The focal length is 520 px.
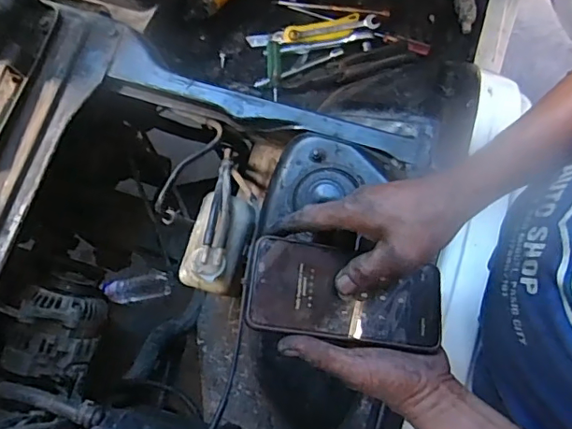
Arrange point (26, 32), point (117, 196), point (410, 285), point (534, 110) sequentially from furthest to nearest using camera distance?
1. point (117, 196)
2. point (26, 32)
3. point (410, 285)
4. point (534, 110)

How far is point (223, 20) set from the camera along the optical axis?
3.016 feet

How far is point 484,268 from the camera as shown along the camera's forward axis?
56.1cm

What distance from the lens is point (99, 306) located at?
74.2 cm

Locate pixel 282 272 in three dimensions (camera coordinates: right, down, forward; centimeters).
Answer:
(-0.2, 4.8, 43.4)

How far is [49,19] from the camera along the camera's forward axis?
68.0 centimetres

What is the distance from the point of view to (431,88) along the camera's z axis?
666mm

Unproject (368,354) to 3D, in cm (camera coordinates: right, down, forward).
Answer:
(6.7, 11.3, 41.7)

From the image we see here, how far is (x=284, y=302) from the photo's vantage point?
424 millimetres

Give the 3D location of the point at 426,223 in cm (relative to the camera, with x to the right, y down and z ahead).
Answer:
(10.9, 0.7, 39.6)

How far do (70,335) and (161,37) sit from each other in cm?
50.1

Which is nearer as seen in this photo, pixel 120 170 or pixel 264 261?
pixel 264 261

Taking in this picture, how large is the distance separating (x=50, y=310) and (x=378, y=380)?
469mm

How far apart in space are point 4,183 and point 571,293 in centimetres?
62.3

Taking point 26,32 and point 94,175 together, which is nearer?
point 26,32

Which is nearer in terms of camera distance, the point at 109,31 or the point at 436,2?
the point at 109,31

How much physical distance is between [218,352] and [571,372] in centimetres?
56.9

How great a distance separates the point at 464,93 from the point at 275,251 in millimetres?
378

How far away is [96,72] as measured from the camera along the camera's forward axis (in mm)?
682

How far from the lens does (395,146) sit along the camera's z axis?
613 mm

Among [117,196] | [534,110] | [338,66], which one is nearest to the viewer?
[534,110]

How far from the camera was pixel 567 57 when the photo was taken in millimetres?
1409

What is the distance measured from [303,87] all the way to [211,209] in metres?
0.284
